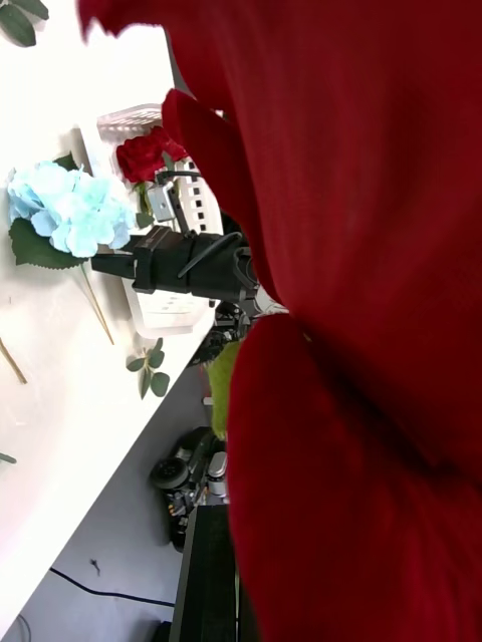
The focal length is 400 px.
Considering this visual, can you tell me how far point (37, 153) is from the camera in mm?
489

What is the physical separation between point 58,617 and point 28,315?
1580 mm

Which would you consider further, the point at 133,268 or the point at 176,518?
the point at 176,518

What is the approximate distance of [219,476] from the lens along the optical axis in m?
2.384

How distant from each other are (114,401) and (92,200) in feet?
1.064

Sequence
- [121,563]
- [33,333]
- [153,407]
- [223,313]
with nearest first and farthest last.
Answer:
[33,333] → [153,407] → [223,313] → [121,563]

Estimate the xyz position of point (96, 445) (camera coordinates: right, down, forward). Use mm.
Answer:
(-212, 187, 585)

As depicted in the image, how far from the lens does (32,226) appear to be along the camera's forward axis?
436 millimetres

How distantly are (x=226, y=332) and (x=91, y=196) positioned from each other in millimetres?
674

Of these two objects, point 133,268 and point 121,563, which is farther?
point 121,563

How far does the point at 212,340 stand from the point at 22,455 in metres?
0.632

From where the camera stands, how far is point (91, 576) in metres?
1.662

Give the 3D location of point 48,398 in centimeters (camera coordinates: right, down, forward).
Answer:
(-24.0, 9.8, 49.5)

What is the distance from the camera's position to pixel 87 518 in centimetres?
165.8

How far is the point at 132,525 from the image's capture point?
195.7cm

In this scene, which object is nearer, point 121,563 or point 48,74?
point 48,74

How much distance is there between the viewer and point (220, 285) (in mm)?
498

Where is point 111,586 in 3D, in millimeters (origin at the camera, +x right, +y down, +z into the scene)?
(-580, 1217, 1782)

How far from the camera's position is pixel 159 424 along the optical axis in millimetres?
2265

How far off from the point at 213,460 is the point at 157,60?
2.188 meters

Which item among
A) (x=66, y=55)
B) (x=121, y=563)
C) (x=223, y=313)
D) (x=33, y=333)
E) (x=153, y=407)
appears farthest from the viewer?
(x=121, y=563)

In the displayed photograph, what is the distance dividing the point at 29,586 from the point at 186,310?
1.483ft

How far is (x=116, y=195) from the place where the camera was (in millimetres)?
635
